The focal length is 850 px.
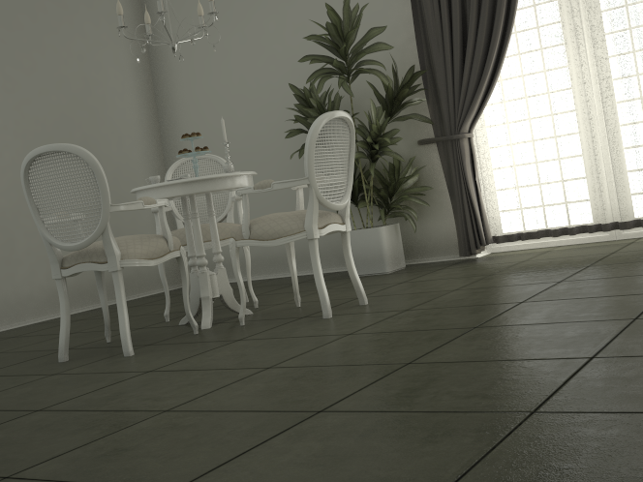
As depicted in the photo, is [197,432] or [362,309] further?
[362,309]

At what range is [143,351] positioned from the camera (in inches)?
165

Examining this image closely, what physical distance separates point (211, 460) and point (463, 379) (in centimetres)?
84

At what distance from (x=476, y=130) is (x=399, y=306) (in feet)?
8.10

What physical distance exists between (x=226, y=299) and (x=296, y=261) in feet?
8.35

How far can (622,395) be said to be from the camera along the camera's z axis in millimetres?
2165

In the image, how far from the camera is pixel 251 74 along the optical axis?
7.56 m

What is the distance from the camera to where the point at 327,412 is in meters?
2.43

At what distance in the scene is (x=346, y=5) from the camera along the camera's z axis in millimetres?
6204

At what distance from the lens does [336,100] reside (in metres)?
6.31

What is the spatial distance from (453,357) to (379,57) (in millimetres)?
4379

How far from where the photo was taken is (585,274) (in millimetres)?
4642

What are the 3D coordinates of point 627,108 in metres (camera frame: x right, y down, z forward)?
(2.09, -0.91, 5.87)

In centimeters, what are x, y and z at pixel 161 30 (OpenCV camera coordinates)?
(-153, -202, 804)

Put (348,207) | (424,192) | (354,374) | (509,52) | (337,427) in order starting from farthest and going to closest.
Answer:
1. (424,192)
2. (509,52)
3. (348,207)
4. (354,374)
5. (337,427)

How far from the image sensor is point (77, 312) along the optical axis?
279 inches

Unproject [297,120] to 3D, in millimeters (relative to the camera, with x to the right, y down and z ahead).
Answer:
(-184, -933, 6565)

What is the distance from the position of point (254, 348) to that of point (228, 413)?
1.18 metres

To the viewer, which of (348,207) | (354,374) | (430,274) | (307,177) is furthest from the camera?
(430,274)

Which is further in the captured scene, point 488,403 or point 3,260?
point 3,260

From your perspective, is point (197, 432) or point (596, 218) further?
point (596, 218)

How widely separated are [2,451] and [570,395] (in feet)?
5.32

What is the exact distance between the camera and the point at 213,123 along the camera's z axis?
7835mm
